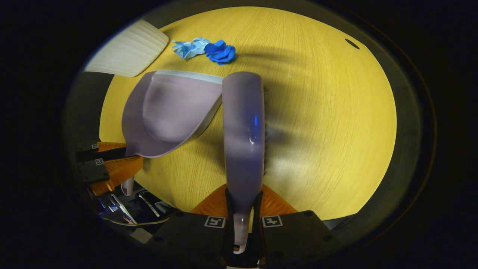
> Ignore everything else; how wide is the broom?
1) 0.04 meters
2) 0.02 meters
1
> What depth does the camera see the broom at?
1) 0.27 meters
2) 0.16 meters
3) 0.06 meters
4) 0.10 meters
4
